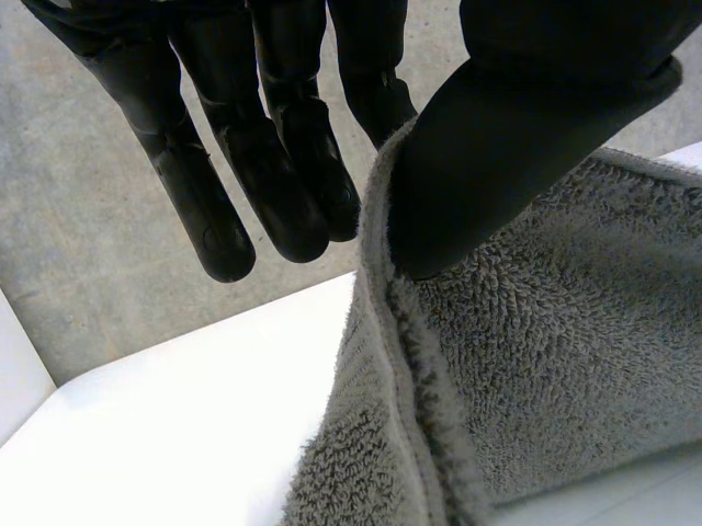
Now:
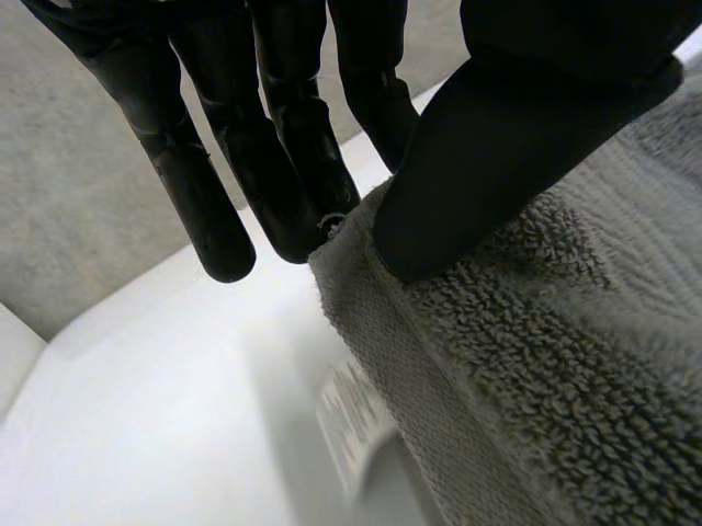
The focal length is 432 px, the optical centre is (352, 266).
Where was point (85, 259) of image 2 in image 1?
[110, 323]
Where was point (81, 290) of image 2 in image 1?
[99, 349]
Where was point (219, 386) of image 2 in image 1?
[166, 474]
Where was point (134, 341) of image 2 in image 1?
[122, 410]
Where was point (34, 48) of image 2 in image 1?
[124, 161]
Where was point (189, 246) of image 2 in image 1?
[197, 331]
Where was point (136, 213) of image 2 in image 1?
[162, 295]
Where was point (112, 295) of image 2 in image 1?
[122, 358]
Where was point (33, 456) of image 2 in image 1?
[7, 496]
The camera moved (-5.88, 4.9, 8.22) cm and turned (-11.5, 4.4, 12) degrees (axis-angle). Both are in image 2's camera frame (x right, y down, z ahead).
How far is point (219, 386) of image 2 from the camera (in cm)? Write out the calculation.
In image 1: (166, 474)
Lens distortion: small
Without the rotation = (166, 474) rotated by (11.5, -4.4, -12) degrees = (179, 415)
Disparity in x = 179 - 219 = -40 px
Pixels from centre = 179 - 352 = -173 px
Depth = (focal length * move right - pixels from centre * move ahead) / disparity = (432 * (-5.88) - (-173) * 8.22) / (-40) = (-2540.16 - (-1422.06)) / (-40) = -1118.1 / (-40) = 28.0 cm
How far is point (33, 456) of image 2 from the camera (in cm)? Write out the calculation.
In image 1: (7, 496)
Lens distortion: small
Without the rotation = (7, 496) rotated by (11.5, -4.4, -12) degrees = (33, 470)
Disparity in y = 470 - 456 = 14 px
Pixels from centre = 470 - 266 = 204 px
Depth = (focal length * move down - pixels from centre * move ahead) / disparity = (432 * 4.9 - 204 * 8.22) / 14 = (2116.8 - 1676.88) / 14 = 439.92 / 14 = 31.4 cm
